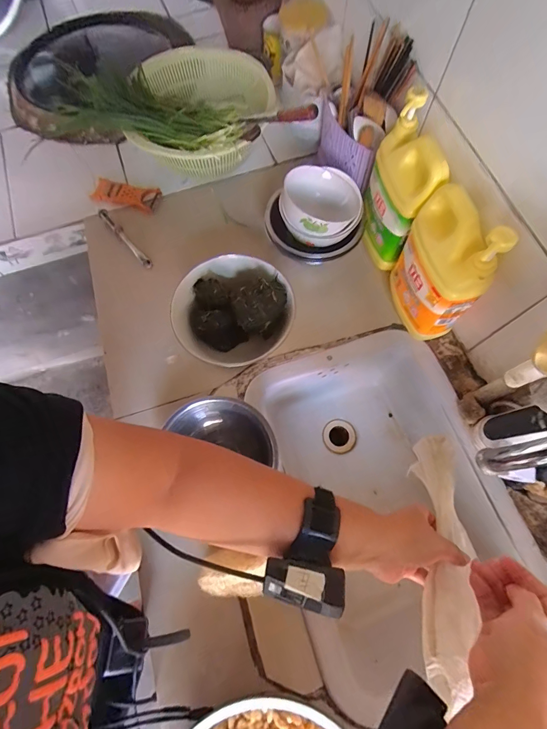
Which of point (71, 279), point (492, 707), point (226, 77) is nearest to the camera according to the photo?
point (492, 707)

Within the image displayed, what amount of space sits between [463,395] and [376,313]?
8.68 inches

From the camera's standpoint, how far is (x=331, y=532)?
0.304 m

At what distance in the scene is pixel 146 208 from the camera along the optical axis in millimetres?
718

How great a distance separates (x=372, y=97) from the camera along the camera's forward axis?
54.4 centimetres

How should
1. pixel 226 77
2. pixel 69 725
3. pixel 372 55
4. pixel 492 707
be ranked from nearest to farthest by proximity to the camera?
pixel 69 725 < pixel 492 707 < pixel 372 55 < pixel 226 77

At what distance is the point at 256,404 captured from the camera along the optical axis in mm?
576

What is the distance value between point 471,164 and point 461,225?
88 mm

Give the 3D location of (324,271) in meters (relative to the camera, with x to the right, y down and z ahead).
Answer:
(0.099, -0.181, 0.656)

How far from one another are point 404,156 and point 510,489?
1.712 feet

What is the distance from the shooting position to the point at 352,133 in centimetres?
59.9

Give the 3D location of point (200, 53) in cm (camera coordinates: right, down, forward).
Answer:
(-16.7, -71.4, 77.3)

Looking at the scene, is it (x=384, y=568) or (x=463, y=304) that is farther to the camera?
(x=463, y=304)

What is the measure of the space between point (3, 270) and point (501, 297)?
0.977 metres

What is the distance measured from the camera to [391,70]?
532mm

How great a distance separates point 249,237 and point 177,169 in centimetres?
19.2

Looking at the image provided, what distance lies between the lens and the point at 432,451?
451 mm

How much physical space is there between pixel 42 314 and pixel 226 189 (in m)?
0.695

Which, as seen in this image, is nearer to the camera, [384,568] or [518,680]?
[518,680]

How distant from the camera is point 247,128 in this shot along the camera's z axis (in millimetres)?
615

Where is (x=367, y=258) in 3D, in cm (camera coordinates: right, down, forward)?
(17.7, -19.9, 63.5)

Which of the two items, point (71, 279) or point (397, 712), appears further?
point (71, 279)

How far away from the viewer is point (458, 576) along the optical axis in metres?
0.364
